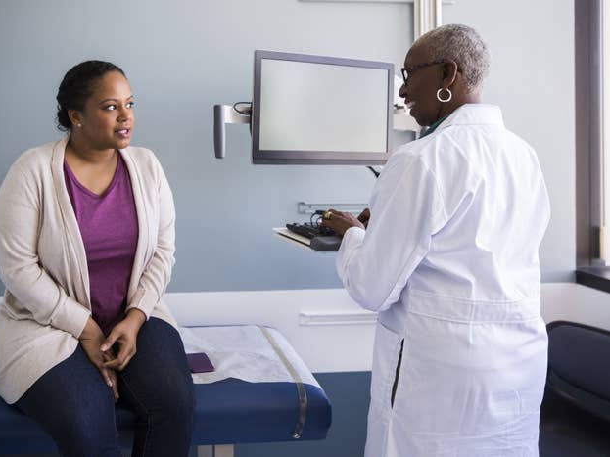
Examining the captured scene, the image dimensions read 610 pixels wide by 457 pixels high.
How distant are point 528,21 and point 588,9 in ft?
0.90

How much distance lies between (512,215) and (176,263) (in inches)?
62.3

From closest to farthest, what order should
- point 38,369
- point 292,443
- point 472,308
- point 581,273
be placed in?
point 472,308 < point 38,369 < point 292,443 < point 581,273

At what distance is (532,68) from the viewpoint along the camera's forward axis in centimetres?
284

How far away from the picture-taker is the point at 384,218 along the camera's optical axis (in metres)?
1.38

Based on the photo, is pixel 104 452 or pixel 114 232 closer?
pixel 104 452

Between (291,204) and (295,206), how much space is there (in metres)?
0.02

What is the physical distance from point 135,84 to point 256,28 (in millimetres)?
514

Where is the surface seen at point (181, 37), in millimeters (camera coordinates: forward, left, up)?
(2606, 474, 733)

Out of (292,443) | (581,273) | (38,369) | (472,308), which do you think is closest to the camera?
(472,308)

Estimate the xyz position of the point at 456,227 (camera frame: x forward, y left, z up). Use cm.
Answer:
(137, -30, 0)

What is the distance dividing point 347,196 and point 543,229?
1.35m

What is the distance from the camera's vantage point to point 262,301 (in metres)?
2.75

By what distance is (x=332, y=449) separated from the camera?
2.40 meters

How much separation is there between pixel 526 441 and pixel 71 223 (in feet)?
4.07

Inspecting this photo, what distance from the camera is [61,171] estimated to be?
1.83 m

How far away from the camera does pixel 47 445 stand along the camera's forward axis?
5.80 ft

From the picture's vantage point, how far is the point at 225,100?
2666 millimetres

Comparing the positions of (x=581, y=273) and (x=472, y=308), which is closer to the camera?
(x=472, y=308)

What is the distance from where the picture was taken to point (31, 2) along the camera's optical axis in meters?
2.50

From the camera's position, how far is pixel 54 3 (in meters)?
2.51

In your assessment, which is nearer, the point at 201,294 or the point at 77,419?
the point at 77,419

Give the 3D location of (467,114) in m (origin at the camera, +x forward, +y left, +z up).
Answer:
(1.44, -0.34, 0.24)
